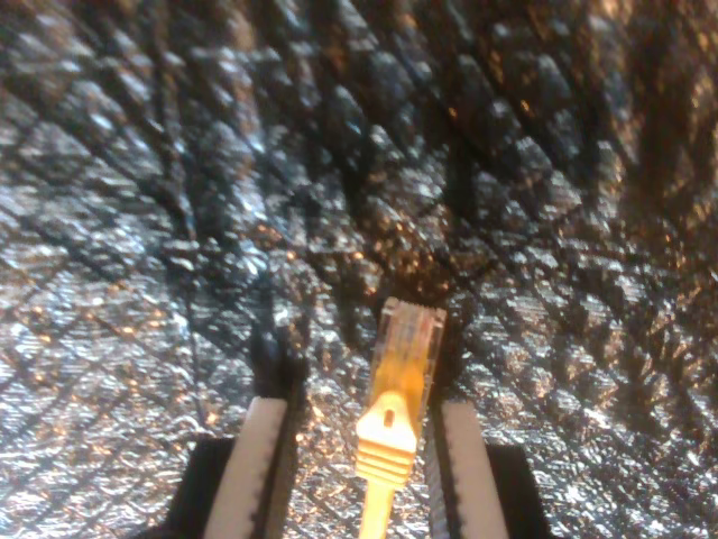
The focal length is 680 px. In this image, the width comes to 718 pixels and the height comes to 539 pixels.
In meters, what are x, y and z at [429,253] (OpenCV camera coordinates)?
(0.011, -0.002, 0.123)

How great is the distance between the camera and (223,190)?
11.2 cm

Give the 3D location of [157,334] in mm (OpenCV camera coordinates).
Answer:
(-39, 12, 127)

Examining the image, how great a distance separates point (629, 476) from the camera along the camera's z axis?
163 mm

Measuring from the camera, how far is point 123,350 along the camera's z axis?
0.419ft

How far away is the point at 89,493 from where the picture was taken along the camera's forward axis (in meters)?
0.146

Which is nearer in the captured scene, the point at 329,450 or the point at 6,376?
the point at 6,376

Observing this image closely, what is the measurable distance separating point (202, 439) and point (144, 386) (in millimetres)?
18

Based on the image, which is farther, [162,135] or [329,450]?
[329,450]

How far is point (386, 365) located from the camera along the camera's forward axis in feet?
0.414

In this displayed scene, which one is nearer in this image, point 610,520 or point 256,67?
point 256,67

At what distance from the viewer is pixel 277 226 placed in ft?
0.383

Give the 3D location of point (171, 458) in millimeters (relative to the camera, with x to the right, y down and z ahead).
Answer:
(-41, 40, 145)

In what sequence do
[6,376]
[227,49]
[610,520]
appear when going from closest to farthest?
[227,49], [6,376], [610,520]

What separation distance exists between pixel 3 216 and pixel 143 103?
3.0 centimetres

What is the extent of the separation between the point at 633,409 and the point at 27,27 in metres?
0.135

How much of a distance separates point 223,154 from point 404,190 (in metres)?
0.030

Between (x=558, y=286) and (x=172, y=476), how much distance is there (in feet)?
0.294

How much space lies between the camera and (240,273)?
4.78 inches

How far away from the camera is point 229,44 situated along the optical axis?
0.098m

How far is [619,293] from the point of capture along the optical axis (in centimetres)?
13.2

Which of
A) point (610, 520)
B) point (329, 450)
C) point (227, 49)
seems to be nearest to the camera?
point (227, 49)

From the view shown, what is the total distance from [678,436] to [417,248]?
0.081 meters
